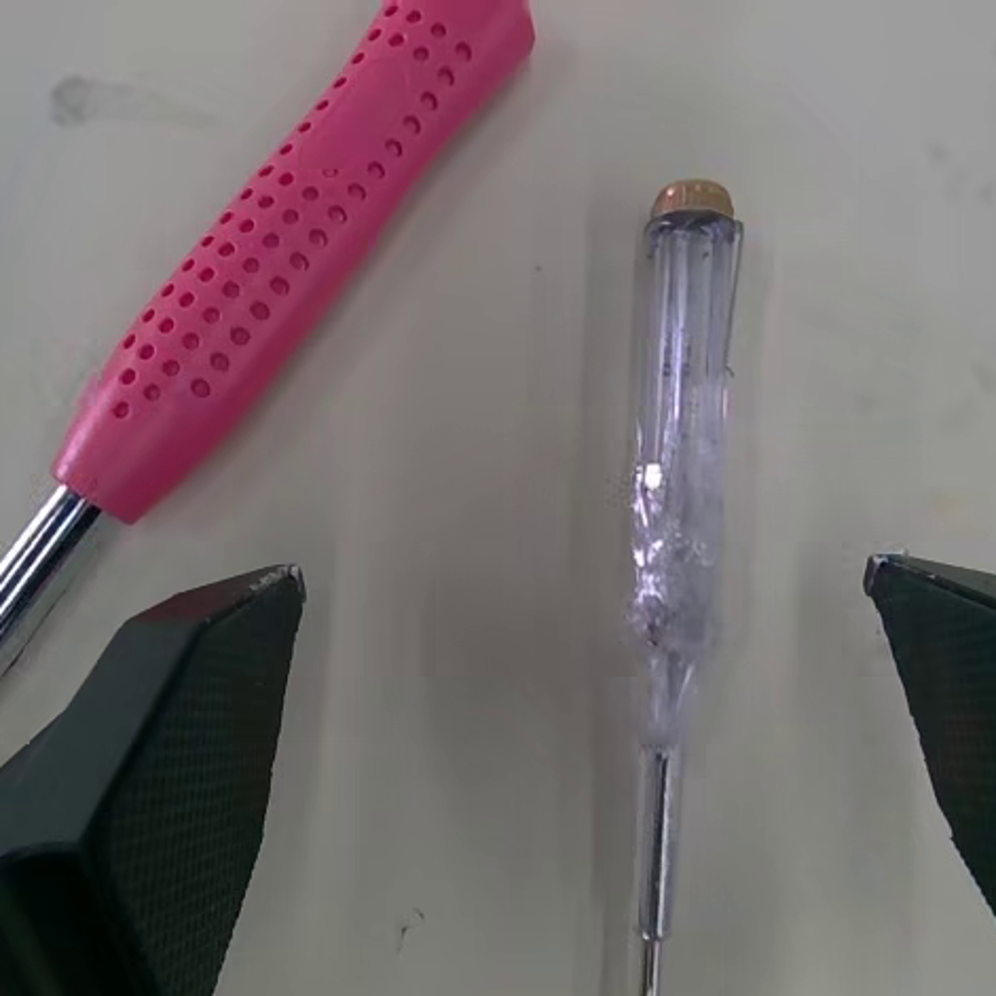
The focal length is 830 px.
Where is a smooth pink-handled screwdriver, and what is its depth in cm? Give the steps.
Position in the image: (210, 343)
Opposite edges: (110, 355), (219, 442)
Apparent size = √((219 - 110)² + (442 - 355)²) = 139 px
True size ≈ 1.9 cm
Depth = focal length · true size / apparent size = 830 · 1.9 / 139 = 11.3 cm
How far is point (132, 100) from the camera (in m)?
0.133
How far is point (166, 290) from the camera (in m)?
0.118
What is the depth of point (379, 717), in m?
0.117
